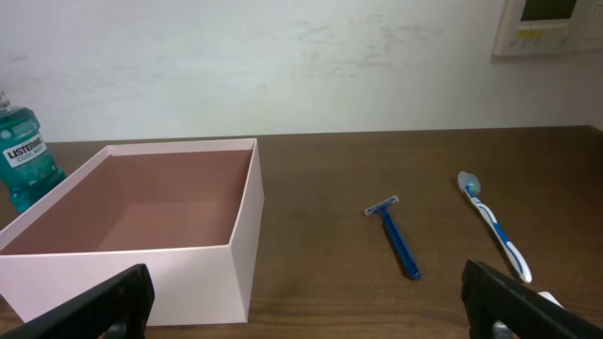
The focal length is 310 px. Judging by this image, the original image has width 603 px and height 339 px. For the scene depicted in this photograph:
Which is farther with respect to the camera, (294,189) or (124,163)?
(294,189)

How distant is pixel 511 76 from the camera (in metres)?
0.568

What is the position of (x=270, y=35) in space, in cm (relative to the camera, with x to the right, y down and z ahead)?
(-4.9, -23.5, 53.9)

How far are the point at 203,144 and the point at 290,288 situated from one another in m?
0.208

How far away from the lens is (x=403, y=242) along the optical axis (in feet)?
1.077

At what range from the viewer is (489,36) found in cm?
53.2

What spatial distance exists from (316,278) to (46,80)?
647 mm

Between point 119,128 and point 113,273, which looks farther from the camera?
point 119,128

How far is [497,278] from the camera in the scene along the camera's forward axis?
0.250ft

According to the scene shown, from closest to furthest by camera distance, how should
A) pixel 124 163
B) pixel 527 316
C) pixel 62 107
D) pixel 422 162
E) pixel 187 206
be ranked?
pixel 527 316 < pixel 124 163 < pixel 187 206 < pixel 422 162 < pixel 62 107

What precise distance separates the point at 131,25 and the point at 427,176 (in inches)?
22.18

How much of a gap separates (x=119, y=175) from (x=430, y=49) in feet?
1.778

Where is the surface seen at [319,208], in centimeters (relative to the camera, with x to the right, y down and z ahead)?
(2.8, 5.3, 40.6)

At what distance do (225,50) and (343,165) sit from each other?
0.298 meters

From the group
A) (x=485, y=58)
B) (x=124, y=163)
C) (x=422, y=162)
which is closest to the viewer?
(x=124, y=163)

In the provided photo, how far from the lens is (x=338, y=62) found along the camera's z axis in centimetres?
56.1

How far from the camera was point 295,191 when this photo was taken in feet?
1.454

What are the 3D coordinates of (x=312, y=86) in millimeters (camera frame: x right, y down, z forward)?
(26, -157, 584)

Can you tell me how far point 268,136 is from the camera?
625 mm

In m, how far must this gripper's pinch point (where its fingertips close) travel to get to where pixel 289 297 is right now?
0.210

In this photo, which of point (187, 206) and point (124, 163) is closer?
point (124, 163)

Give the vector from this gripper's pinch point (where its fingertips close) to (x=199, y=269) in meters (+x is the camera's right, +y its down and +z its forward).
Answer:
(-0.075, 0.042, 0.135)

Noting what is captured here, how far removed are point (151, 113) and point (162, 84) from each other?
70 millimetres

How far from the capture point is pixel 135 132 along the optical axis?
0.643 metres

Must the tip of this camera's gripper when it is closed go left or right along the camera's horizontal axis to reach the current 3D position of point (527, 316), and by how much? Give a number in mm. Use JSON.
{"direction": "right", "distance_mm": 48}

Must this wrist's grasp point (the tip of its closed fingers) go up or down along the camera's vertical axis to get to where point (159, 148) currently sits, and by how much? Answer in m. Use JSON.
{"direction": "up", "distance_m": 0.060}

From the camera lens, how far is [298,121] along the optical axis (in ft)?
2.043
